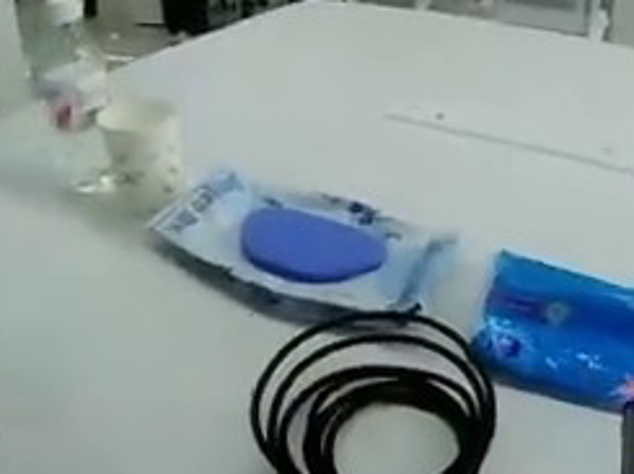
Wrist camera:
Is the blue tissue packet at (568,332)'s pixel column index in the image higher than the paper cup at (143,130)'s? -> yes
To move the view from the blue tissue packet at (568,332) over to the paper cup at (143,130), should the frame pan right or left? -> left
